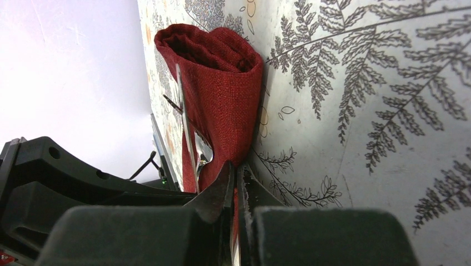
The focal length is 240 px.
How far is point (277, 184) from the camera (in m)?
0.12
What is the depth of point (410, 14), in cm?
5.5
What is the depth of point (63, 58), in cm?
58.8
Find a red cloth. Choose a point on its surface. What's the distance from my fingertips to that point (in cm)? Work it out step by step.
Where the fingertips would meet: at (236, 165), depth ≈ 14.9 cm
Red cloth: at (220, 62), depth ≈ 12.6 cm
Forward = object depth - fingertip depth = 12.6 - 14.9 = -2.3 cm
Right of the fingertips ≈ -0.8 cm
Down from the fingertips ≈ -5.7 cm
Straight-line distance = sqrt(forward^2 + right^2 + down^2) = sqrt((-2.3)^2 + (-0.8)^2 + (-5.7)^2) = 6.2 cm
